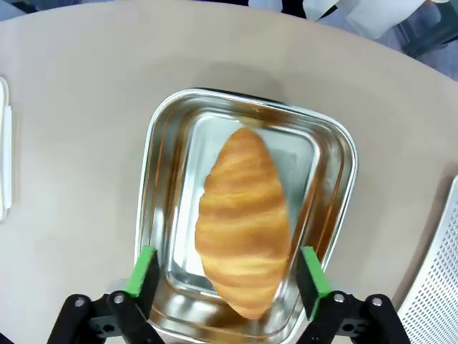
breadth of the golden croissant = 66 millimetres.
